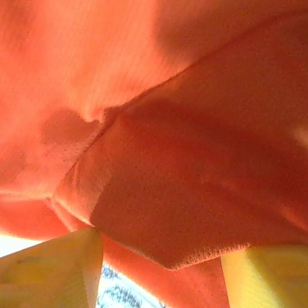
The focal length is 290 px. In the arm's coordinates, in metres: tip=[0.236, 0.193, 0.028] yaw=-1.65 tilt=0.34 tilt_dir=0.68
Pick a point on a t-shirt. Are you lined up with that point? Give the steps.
T-shirt: at (200, 104)
Spot straight below the gripper: (162, 241)
Offset right in the picture: about 0.012 m
Offset up in the picture: about 0.044 m
Picture right, in the arm's axes = (cos(yaw), sin(yaw)) = (cos(-1.65), sin(-1.65)) = (-0.079, -0.997)
Picture up, in the arm's axes = (-sin(yaw), cos(yaw)) = (0.997, -0.079)
Move = offset right * picture right + offset up * picture up = 0.012 * (-0.079, -0.997) + 0.044 * (0.997, -0.079) = (0.043, -0.015) m
New position = tip + move = (0.236, 0.193) + (0.043, -0.015) = (0.279, 0.178) m
Distance to move = sqrt(0.043^2 + (-0.015)^2) = 0.046 m
Lined up (within 0.02 m)? 0.046 >= 0.02, so no
